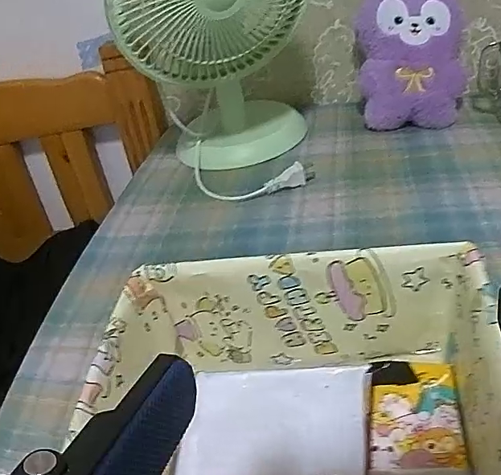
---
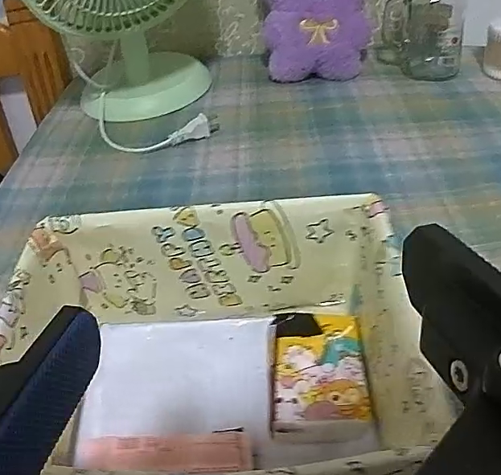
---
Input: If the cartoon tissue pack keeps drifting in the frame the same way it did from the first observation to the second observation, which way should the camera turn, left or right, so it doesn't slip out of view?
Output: left
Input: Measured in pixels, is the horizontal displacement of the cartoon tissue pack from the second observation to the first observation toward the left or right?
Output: right
